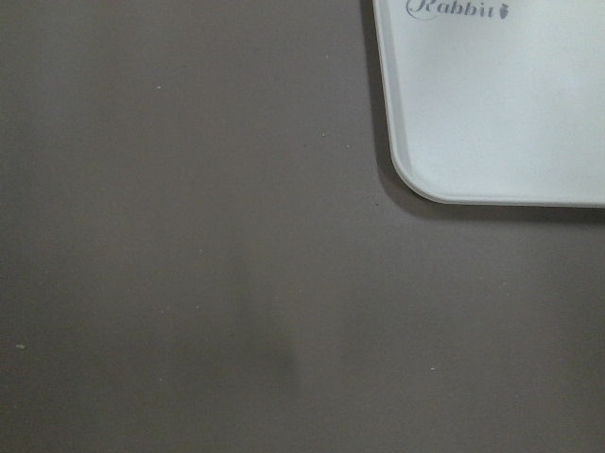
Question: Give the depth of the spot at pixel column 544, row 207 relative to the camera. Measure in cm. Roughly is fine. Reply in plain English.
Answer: Somewhere near 29 centimetres.

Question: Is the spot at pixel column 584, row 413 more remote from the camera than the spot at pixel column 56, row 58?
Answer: nope

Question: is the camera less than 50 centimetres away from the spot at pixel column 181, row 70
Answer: yep

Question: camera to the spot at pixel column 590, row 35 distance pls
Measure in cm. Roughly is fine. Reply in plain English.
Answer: Its depth is about 35 centimetres.

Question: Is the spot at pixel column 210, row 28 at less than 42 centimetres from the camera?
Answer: yep

